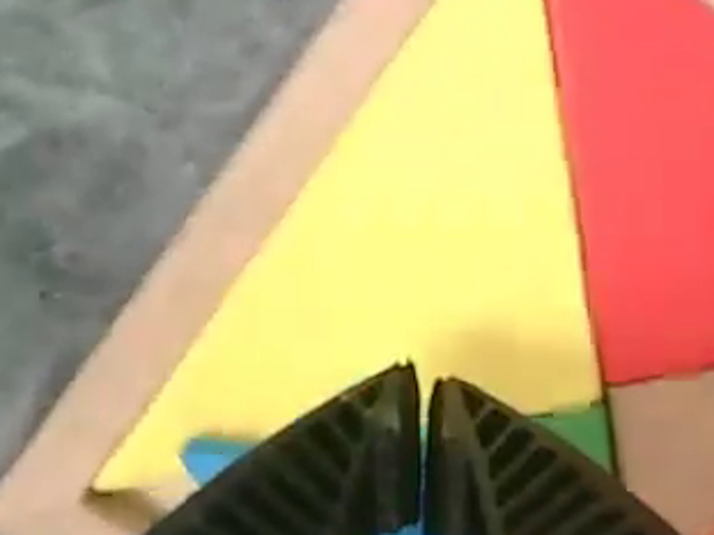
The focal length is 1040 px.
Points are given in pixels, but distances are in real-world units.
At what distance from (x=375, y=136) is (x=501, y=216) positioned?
21 millimetres

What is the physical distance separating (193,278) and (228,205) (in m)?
0.011

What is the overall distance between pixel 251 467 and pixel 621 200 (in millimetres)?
69

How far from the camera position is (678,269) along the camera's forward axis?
14.9 centimetres

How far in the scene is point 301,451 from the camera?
111 mm

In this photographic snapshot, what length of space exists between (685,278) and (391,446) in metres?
0.060

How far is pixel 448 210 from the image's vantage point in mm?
147

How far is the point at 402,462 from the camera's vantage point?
0.117 m

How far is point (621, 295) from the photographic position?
149mm

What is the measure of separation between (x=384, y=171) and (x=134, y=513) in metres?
0.060

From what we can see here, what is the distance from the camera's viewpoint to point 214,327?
0.491 ft

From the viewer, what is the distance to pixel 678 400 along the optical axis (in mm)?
152

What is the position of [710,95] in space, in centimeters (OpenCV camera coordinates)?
(5.1, -2.5, 14.6)

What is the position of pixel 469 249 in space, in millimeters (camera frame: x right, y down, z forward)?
(16, -3, 148)

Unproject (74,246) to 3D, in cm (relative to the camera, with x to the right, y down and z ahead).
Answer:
(-3.9, -0.3, 15.1)

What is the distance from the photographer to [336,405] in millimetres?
119

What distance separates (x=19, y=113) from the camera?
0.487 feet
